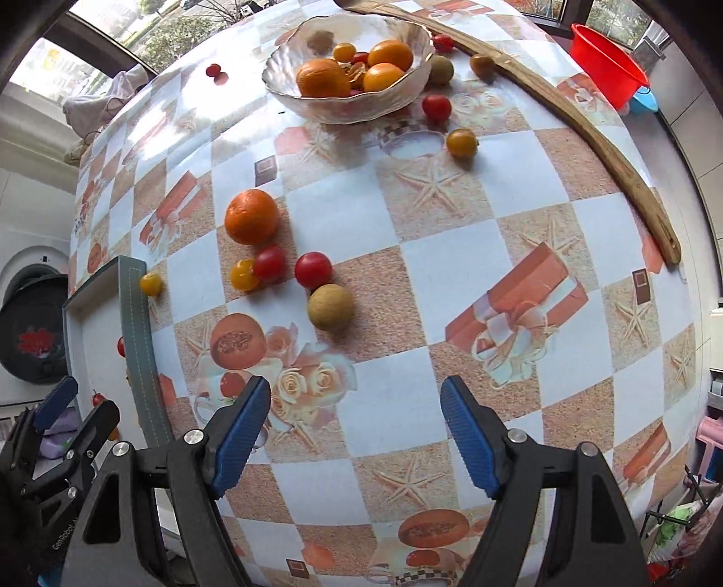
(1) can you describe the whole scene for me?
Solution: a table with a patterned checkered cloth has oranges, small tomatoes and round brownish fruit scattered on it, plus a clear bowl of fruit near the far edge. a long curved wooden stick lies along the right and a shallow tray sits on the left. two black gripper arms with blue pads reach in from the bottom, and there are windows in the background.
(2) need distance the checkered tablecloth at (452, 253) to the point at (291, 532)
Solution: About 25.0 cm
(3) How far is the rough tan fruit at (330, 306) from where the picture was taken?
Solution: About 15.1 cm
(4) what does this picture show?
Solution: it shows a robot gripper over a table with loose fruit, a bowl of fruit and a long wooden stick on a checkered cloth.
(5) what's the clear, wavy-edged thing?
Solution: it's a see-through bowl.
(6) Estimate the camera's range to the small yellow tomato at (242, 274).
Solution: About 17.1 cm
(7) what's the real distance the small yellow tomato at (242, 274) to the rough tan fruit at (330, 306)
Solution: About 6.7 cm
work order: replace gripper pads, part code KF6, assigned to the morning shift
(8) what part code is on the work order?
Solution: the part code is KF6.
